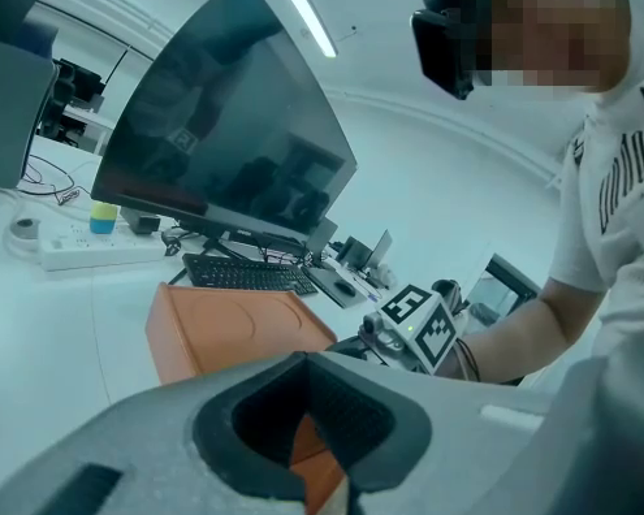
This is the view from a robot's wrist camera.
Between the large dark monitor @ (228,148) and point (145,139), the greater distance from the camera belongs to the large dark monitor @ (228,148).
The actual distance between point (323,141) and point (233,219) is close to 30 cm.
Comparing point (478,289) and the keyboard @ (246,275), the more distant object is point (478,289).
